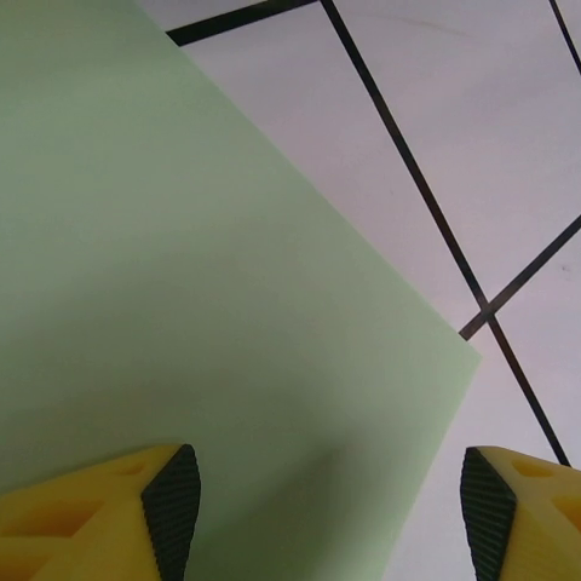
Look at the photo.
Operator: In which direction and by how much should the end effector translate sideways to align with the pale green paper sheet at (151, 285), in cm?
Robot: Left by 3.6 cm.
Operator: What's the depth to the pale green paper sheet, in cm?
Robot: 9.7 cm.
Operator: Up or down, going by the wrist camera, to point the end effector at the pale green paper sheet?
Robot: Up.
